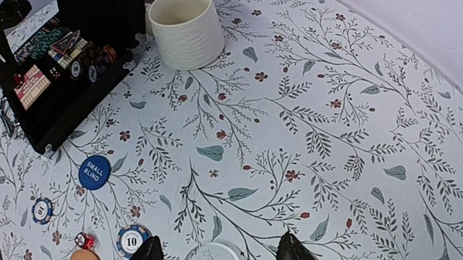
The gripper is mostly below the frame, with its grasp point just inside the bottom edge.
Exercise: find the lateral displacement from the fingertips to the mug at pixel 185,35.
Left 3.9cm
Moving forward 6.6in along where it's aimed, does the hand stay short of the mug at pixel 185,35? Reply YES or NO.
YES
